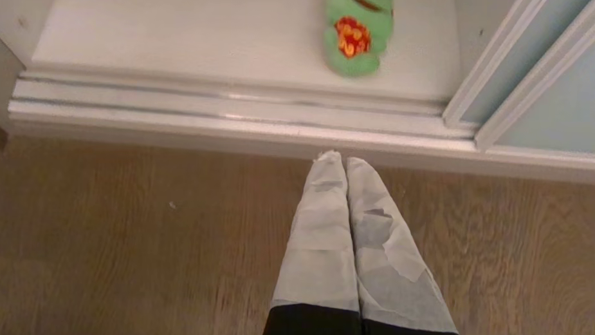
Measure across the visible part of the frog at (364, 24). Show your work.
True span ≈ 11.2 cm
Edges: (327, 22), (392, 26)
Apparent span = √((392 − 327)² + (26 − 22)²) = 65 px
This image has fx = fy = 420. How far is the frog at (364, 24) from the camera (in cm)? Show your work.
Depth = focal length × true span / apparent span = 420 × 11.2 / 65 = 72.4 cm
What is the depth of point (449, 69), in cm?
73.8
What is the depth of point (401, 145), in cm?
70.2
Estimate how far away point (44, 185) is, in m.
0.714
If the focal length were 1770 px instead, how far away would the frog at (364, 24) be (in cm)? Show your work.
Depth = focal length × true span / apparent span = 1770 × 11.2 / 65 = 305.0 cm
